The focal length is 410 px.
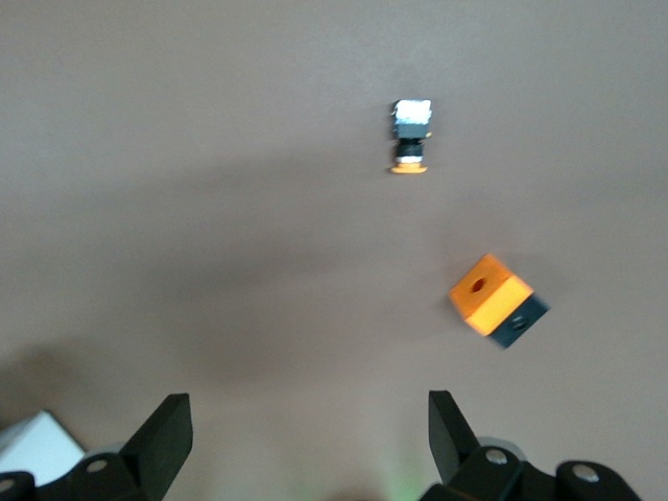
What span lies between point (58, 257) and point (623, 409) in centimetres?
81.0

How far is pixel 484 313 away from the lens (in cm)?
45.6

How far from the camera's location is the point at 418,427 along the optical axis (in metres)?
0.60

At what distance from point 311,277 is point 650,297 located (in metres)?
0.45

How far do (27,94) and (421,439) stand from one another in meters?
0.67

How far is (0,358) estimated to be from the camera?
0.55 m

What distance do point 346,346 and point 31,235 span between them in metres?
0.42

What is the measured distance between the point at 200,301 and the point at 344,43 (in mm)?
352

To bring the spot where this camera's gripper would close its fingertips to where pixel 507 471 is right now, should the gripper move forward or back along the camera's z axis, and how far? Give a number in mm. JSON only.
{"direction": "back", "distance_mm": 65}

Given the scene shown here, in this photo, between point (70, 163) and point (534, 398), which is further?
point (534, 398)

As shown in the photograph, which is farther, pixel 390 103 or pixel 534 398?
pixel 534 398

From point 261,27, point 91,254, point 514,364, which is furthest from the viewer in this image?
point 514,364

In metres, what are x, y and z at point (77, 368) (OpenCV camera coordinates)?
(-0.358, 0.162, 0.553)

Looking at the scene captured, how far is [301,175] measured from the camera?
0.47m

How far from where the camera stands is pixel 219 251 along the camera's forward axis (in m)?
0.50

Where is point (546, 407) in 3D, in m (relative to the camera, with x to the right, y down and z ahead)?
(0.309, 0.229, 0.590)

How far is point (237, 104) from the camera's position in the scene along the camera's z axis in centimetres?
44.2

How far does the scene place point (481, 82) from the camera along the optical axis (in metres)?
0.44

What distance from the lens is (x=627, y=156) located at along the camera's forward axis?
46.8cm

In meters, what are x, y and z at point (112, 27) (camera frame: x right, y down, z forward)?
(-0.232, -0.233, 0.414)

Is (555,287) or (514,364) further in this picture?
(514,364)

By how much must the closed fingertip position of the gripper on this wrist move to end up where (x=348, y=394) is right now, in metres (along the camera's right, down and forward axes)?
(0.027, 0.143, 0.412)

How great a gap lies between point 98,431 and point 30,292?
230 mm

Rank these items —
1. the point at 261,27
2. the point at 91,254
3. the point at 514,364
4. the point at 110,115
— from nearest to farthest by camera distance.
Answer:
the point at 261,27
the point at 110,115
the point at 91,254
the point at 514,364

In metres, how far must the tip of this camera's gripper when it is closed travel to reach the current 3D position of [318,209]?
0.34

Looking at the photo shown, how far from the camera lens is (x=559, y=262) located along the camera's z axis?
512mm

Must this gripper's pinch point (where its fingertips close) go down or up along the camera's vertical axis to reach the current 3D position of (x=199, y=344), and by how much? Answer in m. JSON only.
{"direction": "down", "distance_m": 0.066}
